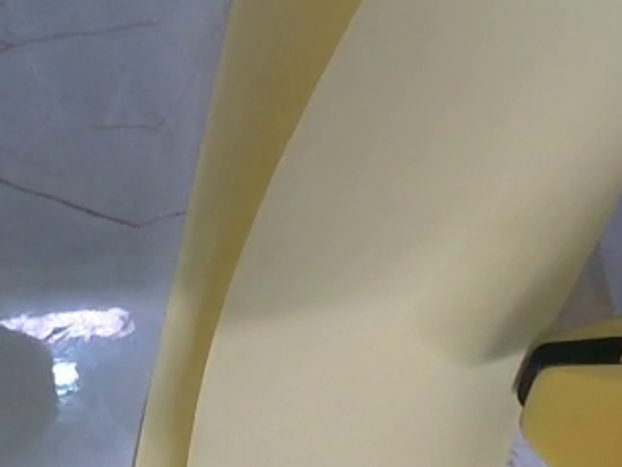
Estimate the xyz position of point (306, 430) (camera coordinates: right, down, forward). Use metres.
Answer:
(-0.001, 0.034, 0.131)

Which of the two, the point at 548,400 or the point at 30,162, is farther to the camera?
the point at 548,400

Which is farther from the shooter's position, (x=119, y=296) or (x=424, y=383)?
(x=424, y=383)

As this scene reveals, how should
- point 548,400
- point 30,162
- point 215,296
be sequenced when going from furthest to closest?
point 548,400 → point 215,296 → point 30,162

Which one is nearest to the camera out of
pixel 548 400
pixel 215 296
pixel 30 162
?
pixel 30 162

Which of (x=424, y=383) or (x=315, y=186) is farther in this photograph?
(x=424, y=383)

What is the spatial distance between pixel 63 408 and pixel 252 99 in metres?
0.046

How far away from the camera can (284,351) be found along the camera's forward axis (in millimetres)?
120

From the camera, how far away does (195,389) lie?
11.2cm

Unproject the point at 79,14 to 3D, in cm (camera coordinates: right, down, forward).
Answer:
(-2.4, -2.2, 8.3)

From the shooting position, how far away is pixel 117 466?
10.8 centimetres

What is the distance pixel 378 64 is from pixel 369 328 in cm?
4.5

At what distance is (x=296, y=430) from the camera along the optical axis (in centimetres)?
12.9

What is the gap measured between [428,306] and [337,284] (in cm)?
2.4

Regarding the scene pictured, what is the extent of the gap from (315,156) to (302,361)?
0.113 feet

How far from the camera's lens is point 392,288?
0.131 metres

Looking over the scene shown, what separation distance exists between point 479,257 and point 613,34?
1.83 inches

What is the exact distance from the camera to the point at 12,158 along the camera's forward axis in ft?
0.276

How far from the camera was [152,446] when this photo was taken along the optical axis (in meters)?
0.110

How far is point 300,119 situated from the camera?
0.347 feet

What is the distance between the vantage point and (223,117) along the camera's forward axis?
99 mm

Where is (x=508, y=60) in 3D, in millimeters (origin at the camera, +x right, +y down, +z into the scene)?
(32, -28, 125)

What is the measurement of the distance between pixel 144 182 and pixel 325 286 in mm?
37
